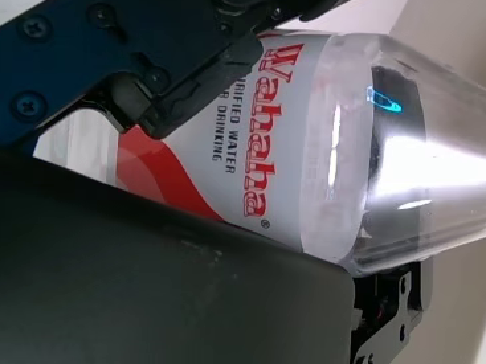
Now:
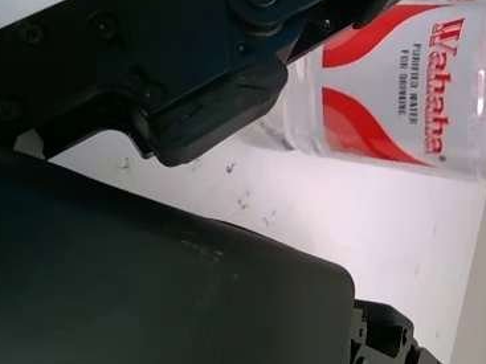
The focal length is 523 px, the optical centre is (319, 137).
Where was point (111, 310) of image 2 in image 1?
on the gripper
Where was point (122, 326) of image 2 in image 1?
on the gripper
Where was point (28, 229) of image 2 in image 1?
on the gripper
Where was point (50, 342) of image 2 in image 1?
on the gripper
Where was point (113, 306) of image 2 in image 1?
on the gripper
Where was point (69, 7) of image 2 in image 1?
on the gripper
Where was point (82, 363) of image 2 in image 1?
on the gripper
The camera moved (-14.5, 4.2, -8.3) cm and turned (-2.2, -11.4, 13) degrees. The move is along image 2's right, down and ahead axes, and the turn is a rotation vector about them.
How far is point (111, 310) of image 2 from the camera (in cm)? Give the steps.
Same point in image 1: it moves with the camera, so can't triangulate
Depth ~ 5.9 cm
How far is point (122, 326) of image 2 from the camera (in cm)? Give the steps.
Same point in image 1: it moves with the camera, so can't triangulate
Depth ~ 6.0 cm
